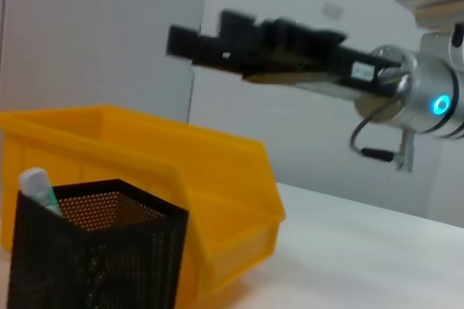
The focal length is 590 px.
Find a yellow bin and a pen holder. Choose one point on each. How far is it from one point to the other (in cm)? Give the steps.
Yellow bin: pixel (214, 174), depth: about 53.9 cm
Pen holder: pixel (94, 279), depth: about 30.5 cm
Gap across the image: about 5.8 cm
Depth gap = 53.9 - 30.5 = 23.4 cm
Distance = sqrt(gap across the image^2 + depth gap^2) = sqrt(5.8^2 + 23.4^2) = 24.1 cm
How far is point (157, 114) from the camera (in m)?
0.84
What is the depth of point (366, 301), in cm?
51.9
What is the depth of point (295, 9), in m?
0.90
